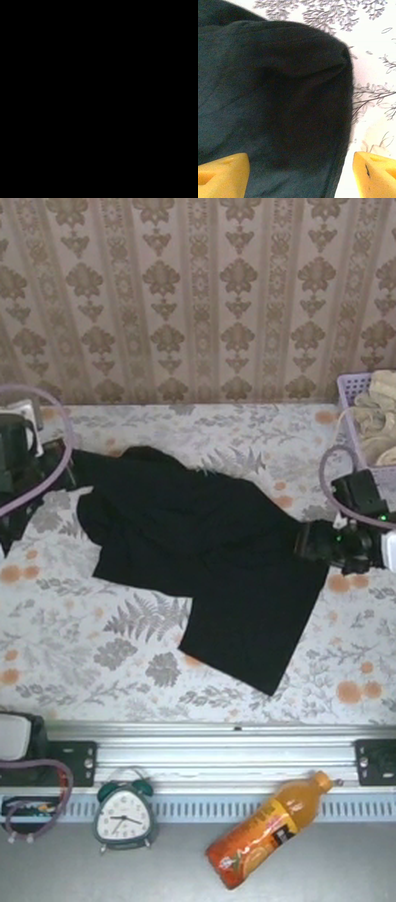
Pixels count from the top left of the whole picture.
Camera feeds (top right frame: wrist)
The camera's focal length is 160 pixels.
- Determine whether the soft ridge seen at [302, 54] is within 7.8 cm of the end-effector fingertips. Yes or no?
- yes
